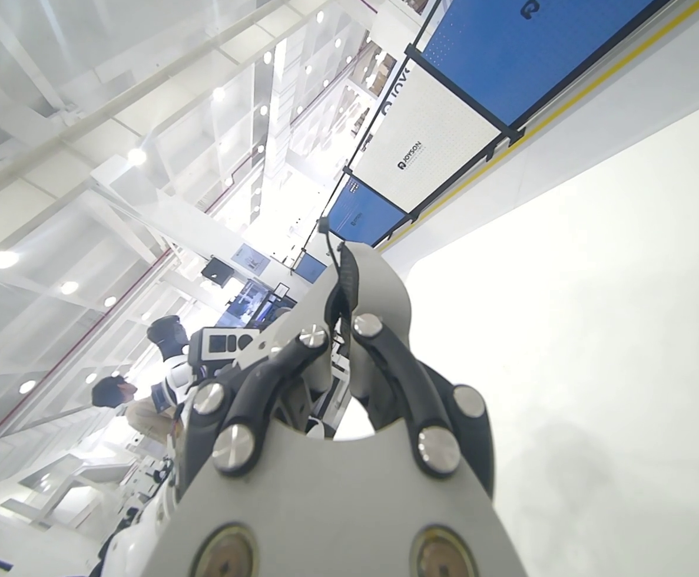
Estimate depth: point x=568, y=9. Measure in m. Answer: Around 1.20 m.
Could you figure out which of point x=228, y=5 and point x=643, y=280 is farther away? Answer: Point x=228, y=5 is the more distant one.
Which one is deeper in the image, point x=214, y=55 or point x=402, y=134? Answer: Point x=214, y=55, it's more distant.
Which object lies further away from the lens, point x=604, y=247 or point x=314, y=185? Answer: Point x=314, y=185.
